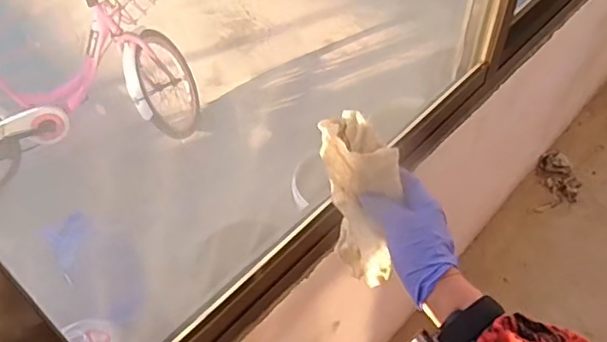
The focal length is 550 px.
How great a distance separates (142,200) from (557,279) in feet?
6.01

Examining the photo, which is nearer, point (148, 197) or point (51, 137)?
point (51, 137)

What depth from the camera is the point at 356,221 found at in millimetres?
587

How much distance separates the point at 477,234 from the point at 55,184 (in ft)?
5.85

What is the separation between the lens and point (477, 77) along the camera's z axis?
1.07 metres

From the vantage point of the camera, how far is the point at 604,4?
1.95 meters

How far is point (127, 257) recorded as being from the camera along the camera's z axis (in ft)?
9.01

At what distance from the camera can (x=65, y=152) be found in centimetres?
236.3

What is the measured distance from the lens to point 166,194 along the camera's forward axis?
105.37 inches

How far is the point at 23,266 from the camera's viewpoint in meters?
2.44

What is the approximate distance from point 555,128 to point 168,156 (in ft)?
5.52

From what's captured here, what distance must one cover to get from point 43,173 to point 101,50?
0.61m

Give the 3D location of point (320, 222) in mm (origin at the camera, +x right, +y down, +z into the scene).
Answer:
(24, 74, 781)

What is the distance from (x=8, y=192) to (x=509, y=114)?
6.559 feet

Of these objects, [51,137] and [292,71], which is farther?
[292,71]

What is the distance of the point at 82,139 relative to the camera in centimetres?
237.6

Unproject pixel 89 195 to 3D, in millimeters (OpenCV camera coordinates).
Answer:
(-987, 112, 2519)

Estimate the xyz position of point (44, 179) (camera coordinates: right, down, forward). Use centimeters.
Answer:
(-112.6, 3.5, 238.0)

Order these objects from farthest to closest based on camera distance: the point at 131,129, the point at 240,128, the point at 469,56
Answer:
1. the point at 240,128
2. the point at 131,129
3. the point at 469,56

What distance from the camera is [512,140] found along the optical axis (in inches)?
68.57

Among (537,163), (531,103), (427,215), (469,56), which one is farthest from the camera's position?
(537,163)

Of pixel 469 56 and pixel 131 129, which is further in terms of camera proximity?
pixel 131 129

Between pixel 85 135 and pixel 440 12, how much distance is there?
5.890 feet
